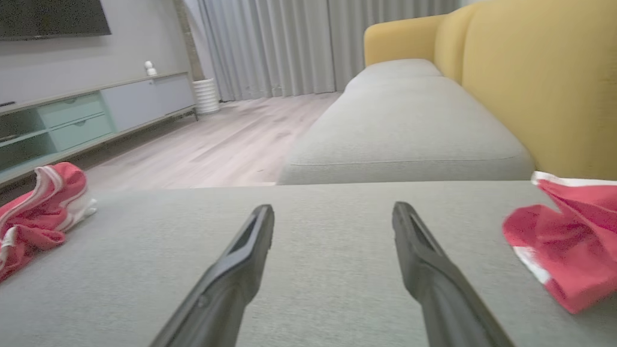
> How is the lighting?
The room is evenly and brightly lit, with no harsh shadows.
> From this vantage point, how far off is the spot at pixel (x=67, y=185)? Give it in cm.
45 cm
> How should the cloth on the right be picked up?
Pinch a raised fold gently.
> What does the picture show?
A two-fingered gripper is over a grey cushioned surface with red and white cloths on either side, in a living room with a yellow-backed sofa, a TV and a low cabinet.
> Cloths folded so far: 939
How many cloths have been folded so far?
939 cloths have been folded so far.
> does the camera sit more than 80 cm from the low TV cabinet seen at (x=65, y=117)
Yes
> Between the low TV cabinet seen at (x=65, y=117) and the spot at pixel (x=358, y=32), how far is it? Give it in cm.
296 cm
